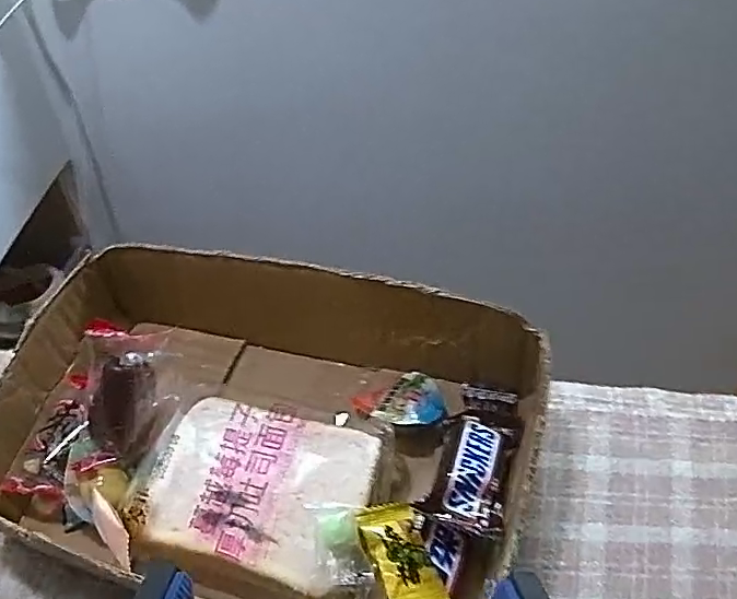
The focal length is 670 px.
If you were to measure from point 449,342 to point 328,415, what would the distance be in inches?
2.91

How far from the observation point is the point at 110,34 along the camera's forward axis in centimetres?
68.1

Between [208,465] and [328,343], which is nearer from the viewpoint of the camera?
[208,465]

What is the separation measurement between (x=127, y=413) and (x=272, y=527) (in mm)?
89

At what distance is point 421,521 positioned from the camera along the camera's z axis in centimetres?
27.3

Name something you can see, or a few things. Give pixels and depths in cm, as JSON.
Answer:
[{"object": "yellow sweet", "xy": [402, 558], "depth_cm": 25.8}, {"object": "bread pack", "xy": [255, 486], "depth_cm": 27.9}, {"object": "cardboard tray", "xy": [312, 291], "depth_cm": 34.8}, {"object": "brown chocolate bars", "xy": [474, 466], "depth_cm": 28.1}, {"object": "checked cloth", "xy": [714, 551], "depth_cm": 28.3}]

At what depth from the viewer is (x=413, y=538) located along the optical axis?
0.873 ft

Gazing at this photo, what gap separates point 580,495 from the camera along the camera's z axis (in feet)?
1.024

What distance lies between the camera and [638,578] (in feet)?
0.916

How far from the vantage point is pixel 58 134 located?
78.5cm

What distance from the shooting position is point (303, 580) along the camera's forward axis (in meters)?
0.255

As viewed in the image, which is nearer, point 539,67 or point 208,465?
point 208,465

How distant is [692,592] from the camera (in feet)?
0.886

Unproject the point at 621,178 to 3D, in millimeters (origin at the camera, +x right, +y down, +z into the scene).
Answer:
(290, -146, 734)

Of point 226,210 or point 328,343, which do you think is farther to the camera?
point 226,210

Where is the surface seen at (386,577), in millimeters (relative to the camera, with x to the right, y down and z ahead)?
(8, 109, 250)

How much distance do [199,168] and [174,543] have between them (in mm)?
621

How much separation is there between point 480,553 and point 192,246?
0.725 meters
